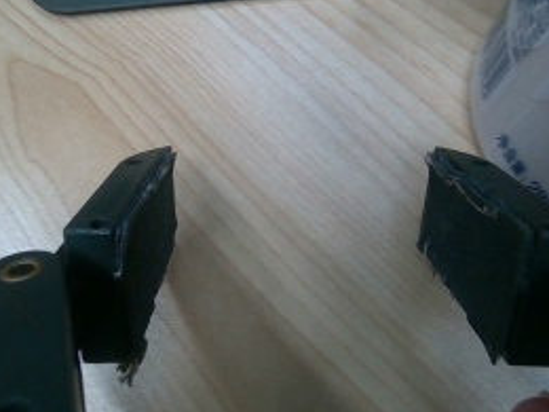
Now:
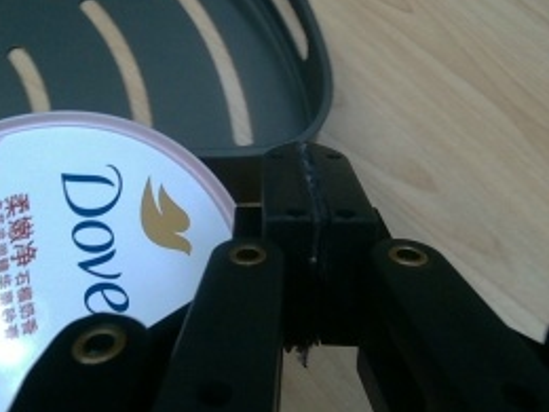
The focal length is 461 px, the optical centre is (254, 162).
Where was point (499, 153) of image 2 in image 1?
out of view
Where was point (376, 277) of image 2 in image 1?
on the gripper
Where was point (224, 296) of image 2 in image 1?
on the gripper
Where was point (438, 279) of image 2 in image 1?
on the gripper
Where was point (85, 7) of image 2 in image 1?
out of view
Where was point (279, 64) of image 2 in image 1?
out of view
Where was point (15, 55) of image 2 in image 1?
out of view
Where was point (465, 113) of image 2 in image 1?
out of view
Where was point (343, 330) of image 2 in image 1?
on the gripper
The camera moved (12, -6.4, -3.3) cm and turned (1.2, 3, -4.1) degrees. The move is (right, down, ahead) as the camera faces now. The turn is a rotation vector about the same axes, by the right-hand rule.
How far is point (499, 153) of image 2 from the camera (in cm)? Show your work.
In image 1: out of view, so can't triangulate
Estimated depth ≈ 18.9 cm
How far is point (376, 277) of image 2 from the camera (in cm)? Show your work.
In image 1: it moves with the camera, so can't triangulate
Estimated depth ≈ 7.0 cm
